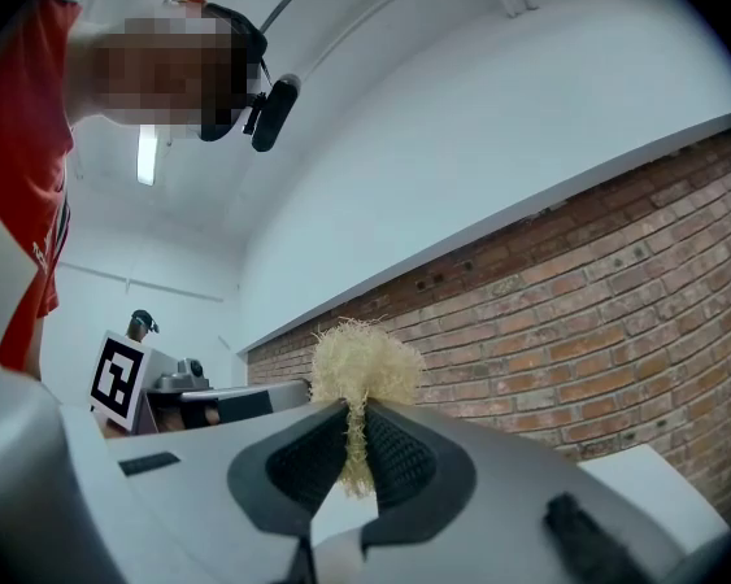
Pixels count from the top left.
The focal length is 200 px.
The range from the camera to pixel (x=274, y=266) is 65.3in.
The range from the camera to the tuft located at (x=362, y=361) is 4.0in.
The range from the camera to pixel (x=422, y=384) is 26.6in.
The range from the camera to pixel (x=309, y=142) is 68.1in.
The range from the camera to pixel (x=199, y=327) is 77.3in.
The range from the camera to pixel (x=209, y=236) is 96.7in.
